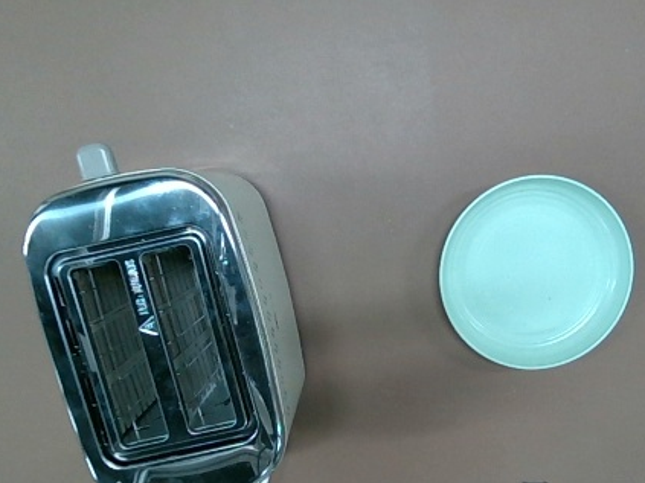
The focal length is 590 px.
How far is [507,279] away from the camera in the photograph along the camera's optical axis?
594mm

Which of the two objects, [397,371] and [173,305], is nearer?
[173,305]

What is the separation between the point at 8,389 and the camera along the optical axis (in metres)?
0.643

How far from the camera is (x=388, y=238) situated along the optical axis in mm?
603

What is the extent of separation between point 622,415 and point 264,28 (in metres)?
0.551

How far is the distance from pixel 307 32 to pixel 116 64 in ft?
0.613

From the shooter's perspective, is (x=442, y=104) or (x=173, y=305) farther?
(x=442, y=104)

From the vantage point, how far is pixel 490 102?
0.583 meters

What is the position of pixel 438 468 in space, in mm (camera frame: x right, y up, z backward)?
(127, -249, -624)

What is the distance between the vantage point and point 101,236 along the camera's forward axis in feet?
1.405

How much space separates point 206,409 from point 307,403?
0.623 feet

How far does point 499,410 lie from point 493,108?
1.042 ft

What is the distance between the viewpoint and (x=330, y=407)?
624 mm

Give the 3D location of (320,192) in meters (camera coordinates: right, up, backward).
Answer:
(0.000, 0.048, -0.602)

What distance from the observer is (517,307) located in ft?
1.955

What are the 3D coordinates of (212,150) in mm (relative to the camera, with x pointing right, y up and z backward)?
(-107, 90, -605)

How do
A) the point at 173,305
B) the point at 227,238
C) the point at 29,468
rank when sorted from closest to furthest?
the point at 227,238
the point at 173,305
the point at 29,468

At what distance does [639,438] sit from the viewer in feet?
1.991

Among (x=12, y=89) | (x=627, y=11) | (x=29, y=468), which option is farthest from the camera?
(x=29, y=468)

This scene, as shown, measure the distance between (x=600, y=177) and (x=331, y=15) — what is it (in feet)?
1.028

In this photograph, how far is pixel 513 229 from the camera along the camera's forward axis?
588 mm

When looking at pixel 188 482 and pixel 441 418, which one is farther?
pixel 441 418

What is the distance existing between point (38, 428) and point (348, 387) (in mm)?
330
